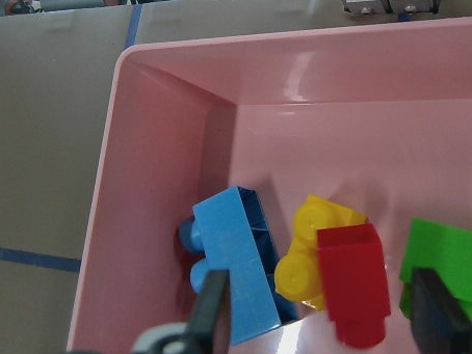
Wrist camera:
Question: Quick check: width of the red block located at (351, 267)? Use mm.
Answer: About 30 mm

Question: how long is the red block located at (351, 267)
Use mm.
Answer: About 61 mm

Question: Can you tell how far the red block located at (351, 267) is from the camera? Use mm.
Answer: About 232 mm

